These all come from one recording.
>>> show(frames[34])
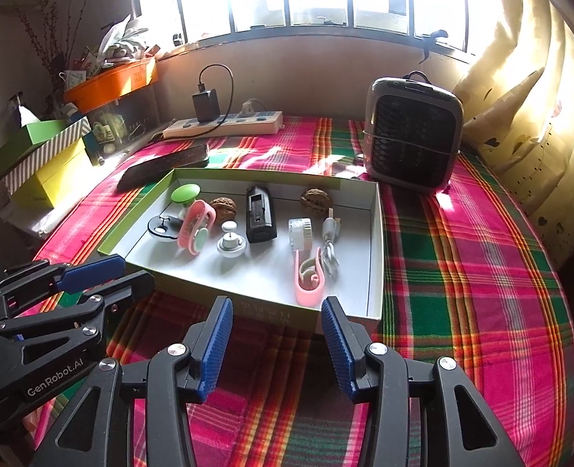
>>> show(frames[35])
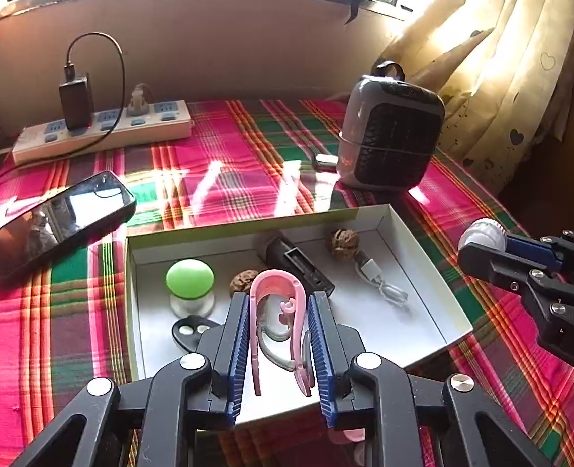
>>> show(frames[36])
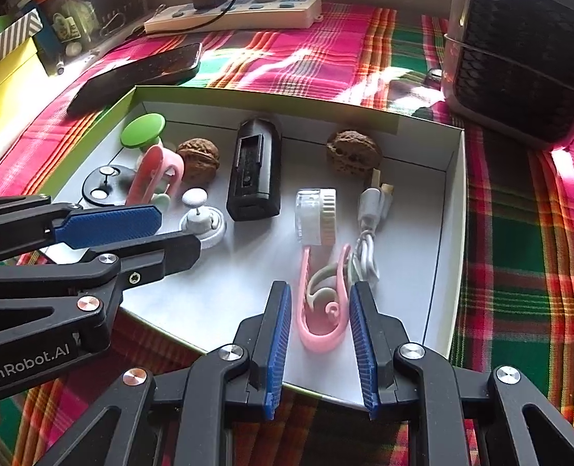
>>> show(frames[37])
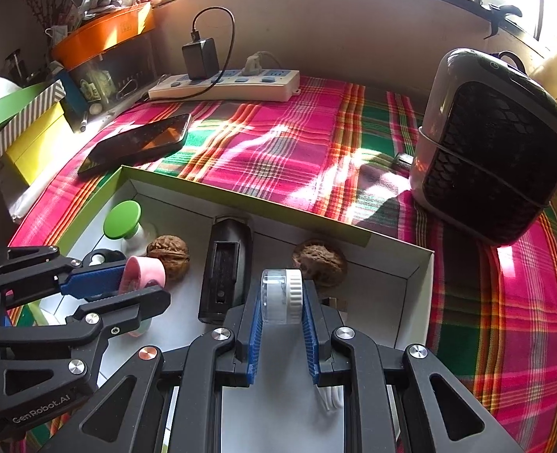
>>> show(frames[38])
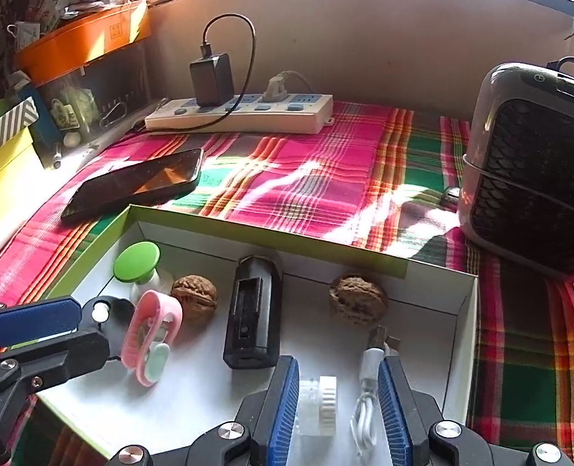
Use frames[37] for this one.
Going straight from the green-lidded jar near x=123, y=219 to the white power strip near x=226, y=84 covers 24.9 centimeters.
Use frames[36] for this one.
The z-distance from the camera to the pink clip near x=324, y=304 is 13.5 centimeters.
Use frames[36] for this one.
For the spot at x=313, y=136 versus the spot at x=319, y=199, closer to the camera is the spot at x=319, y=199.
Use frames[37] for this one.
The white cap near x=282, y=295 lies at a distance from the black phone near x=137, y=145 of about 24.9 centimeters.
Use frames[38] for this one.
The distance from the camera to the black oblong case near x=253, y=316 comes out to 16.7 centimeters.
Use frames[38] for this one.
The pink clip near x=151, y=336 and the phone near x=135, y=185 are 20.2 centimeters apart.
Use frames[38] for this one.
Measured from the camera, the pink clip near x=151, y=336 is 16.1 centimeters away.
